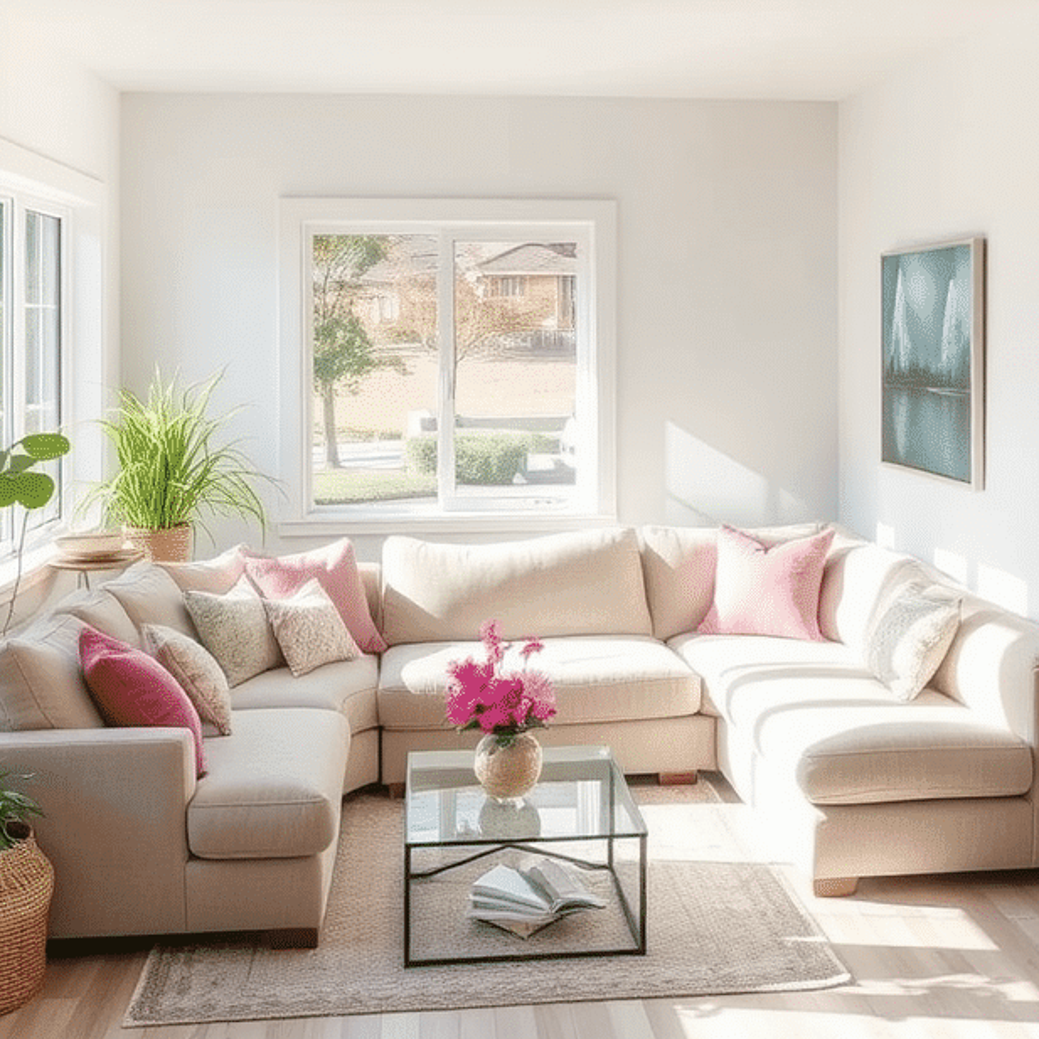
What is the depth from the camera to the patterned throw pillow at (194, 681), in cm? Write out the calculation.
Edges: (148, 624), (229, 734)
Actual size across the view ≈ 39.6 cm
Size in pixels = sqrt((229 - 148)^2 + (734 - 624)^2) = 137 px
Focal length ≈ 1500 px
Depth = focal length * actual size / size in pixels = 1500 * 39.6 / 137 = 433.6 cm
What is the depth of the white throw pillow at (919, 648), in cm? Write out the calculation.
Edges: (950, 591), (897, 698)
Actual size across the view ≈ 37.2 cm
Size in pixels = sqrt((950 - 897)^2 + (698 - 591)^2) = 119 px
Depth = focal length * actual size / size in pixels = 1500 * 37.2 / 119 = 468.9 cm
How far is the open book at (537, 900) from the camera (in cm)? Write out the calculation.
Edges: (472, 916), (582, 873)
Actual size across the view ≈ 31.1 cm
Size in pixels = sqrt((582 - 472)^2 + (916 - 873)^2) = 118 px
Depth = focal length * actual size / size in pixels = 1500 * 31.1 / 118 = 395.3 cm
